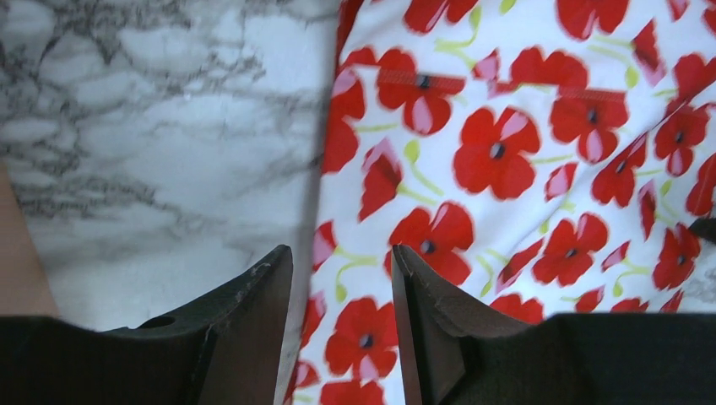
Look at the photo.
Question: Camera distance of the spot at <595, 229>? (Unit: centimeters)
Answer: 28.9

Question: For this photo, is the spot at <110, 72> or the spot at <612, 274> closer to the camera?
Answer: spot at <110, 72>

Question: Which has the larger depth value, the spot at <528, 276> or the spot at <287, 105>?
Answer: spot at <528, 276>

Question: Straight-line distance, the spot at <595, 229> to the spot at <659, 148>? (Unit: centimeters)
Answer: 8.8

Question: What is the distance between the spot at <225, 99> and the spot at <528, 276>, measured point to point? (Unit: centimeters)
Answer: 24.7

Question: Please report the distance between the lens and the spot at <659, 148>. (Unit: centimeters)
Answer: 29.6

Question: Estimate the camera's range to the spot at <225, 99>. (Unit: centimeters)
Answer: 19.6

